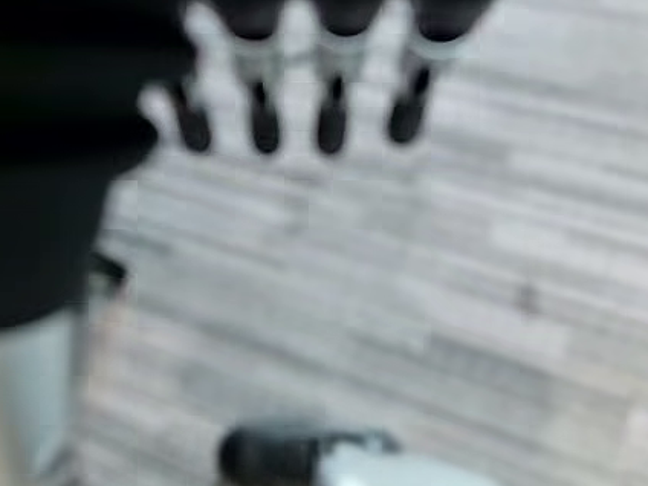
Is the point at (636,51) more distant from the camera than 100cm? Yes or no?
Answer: no
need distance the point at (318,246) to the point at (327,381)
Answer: 16.8cm
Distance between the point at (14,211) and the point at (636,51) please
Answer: 82.9cm
